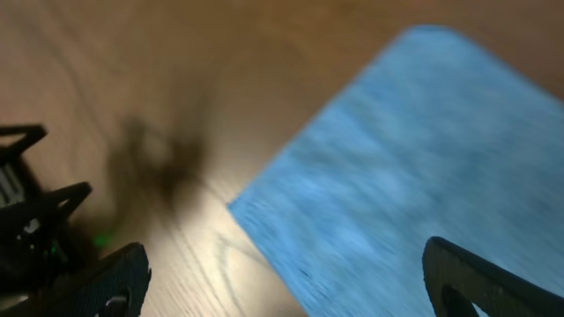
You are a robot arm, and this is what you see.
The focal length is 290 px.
Pixel (279, 206) appears at a camera distance of 0.316 m.
As far as I can tell, pixel (533, 132) is 0.262 m from the camera.
Pixel (376, 199) appears at a camera distance of 0.291 m.
In this image, the depth of pixel (383, 274) is roughly 0.282 m.
The distance from the camera to pixel (405, 174) is 0.287 m.
Pixel (424, 196) has a depth from the camera of 0.280 m.
